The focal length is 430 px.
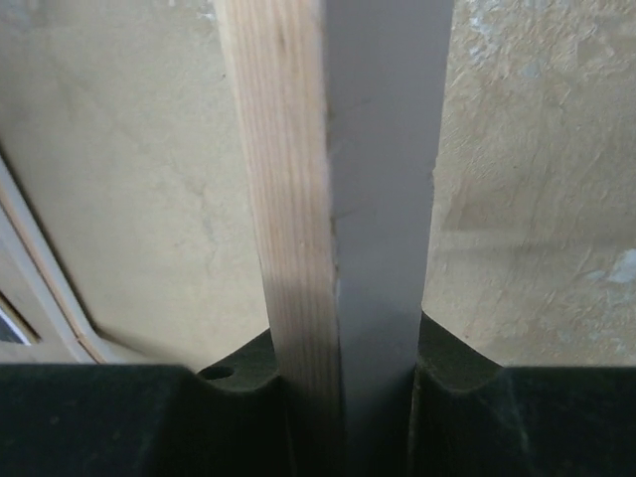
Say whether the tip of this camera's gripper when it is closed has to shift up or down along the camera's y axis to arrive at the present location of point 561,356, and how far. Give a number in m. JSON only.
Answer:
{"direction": "down", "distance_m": 0.029}

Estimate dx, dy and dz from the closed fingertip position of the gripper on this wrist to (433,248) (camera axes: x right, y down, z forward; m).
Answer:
(0.032, -0.014, 0.016)

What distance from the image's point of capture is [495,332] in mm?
170

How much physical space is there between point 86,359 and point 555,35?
457 millimetres

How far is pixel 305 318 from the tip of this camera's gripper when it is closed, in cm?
8.2

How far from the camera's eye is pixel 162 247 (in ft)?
0.869

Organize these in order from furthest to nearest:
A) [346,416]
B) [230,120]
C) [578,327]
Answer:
[230,120] > [578,327] > [346,416]

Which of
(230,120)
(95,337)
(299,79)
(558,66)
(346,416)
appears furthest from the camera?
(95,337)

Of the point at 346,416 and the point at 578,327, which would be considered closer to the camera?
the point at 346,416

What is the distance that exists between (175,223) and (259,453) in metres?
0.198

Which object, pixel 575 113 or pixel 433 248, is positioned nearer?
pixel 575 113

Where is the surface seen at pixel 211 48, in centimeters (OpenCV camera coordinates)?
(-4.0, -7.3, 17.0)

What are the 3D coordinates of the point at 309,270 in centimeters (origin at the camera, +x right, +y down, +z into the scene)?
(-0.1, 0.5, 6.3)

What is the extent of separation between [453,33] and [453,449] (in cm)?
11.3

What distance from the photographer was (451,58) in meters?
0.126

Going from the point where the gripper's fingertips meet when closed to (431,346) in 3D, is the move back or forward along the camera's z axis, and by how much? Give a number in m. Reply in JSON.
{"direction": "back", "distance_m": 0.062}

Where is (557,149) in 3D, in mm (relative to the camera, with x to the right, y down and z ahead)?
(72, -27, 123)

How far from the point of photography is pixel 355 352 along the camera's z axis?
68 mm

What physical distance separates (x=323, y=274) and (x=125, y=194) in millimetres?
222

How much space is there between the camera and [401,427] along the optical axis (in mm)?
82

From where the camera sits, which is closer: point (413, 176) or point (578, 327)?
point (413, 176)

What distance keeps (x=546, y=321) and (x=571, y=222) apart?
44mm

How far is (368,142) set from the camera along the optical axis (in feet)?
0.179

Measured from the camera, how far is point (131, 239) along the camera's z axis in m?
0.278

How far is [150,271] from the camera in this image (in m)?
0.287

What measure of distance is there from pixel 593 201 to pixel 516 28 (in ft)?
0.185

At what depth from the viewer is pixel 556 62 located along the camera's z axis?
0.112 metres
